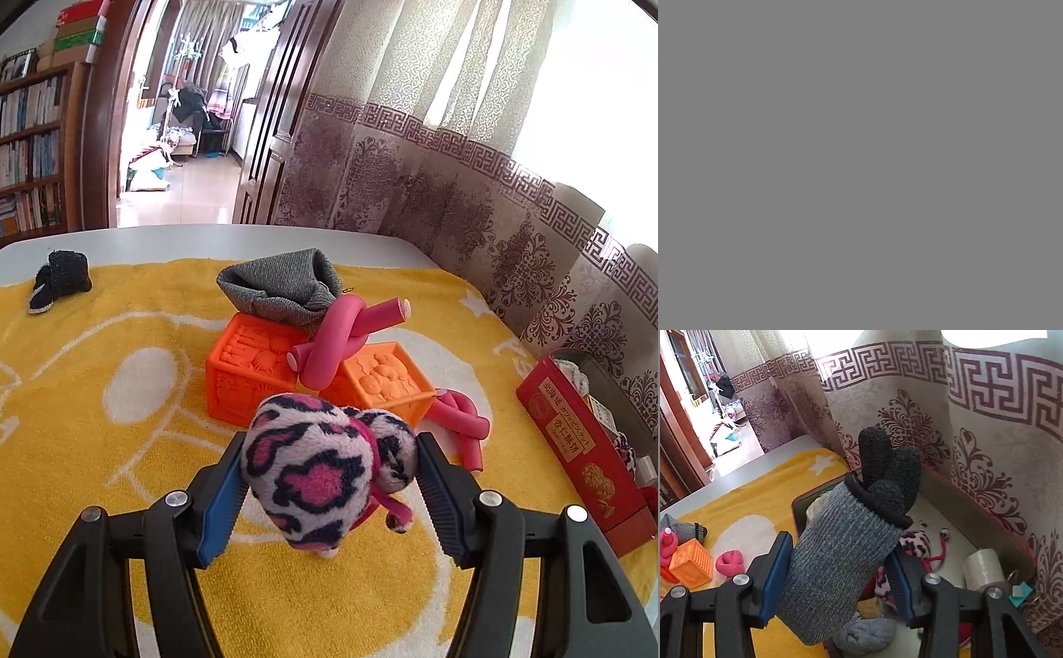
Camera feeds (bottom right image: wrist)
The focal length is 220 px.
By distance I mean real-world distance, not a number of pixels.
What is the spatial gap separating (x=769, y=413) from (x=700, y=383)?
166.26 inches

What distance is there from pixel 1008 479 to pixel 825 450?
0.389 m

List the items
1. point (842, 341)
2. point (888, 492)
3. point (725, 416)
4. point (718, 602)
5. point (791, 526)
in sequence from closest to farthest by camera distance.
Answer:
1. point (718, 602)
2. point (888, 492)
3. point (842, 341)
4. point (791, 526)
5. point (725, 416)

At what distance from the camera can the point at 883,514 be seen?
94mm

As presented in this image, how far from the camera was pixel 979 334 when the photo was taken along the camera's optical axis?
0.104 metres

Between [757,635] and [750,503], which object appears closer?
[757,635]

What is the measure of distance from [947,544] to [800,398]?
0.403 m

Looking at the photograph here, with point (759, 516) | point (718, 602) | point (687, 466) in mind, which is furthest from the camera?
point (687, 466)

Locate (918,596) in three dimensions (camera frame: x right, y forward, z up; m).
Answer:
(0.022, 0.075, -0.039)

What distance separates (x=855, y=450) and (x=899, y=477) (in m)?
0.233

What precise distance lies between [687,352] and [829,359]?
4.727 m

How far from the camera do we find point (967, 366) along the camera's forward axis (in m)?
0.125

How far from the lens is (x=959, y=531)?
0.248 metres

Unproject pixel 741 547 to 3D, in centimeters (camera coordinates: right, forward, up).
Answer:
(-19.5, 31.9, -9.0)

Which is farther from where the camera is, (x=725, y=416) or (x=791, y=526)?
(x=725, y=416)

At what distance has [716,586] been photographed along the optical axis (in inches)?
10.24

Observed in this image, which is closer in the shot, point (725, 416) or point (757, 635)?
point (757, 635)

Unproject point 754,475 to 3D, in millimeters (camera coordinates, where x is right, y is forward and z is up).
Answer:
(-265, 509, 44)

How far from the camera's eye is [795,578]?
9.9 cm

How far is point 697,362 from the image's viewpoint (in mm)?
2805

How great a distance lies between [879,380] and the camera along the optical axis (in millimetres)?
277

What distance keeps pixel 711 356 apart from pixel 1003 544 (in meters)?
4.673

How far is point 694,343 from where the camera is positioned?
2.743m
